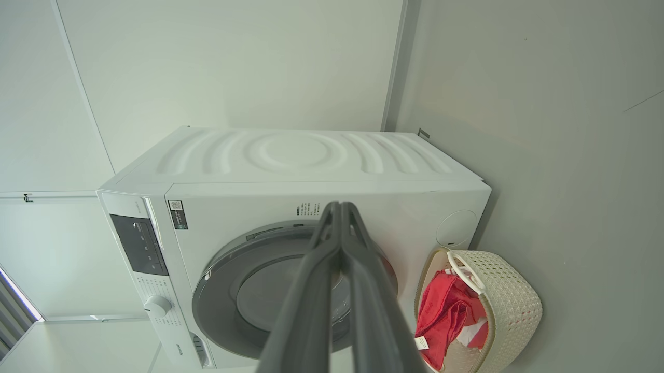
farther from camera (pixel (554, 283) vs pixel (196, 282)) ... pixel (196, 282)
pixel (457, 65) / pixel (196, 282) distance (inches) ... 36
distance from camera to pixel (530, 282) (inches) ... 20
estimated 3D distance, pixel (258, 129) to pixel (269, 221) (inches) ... 17
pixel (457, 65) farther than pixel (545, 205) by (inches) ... 11
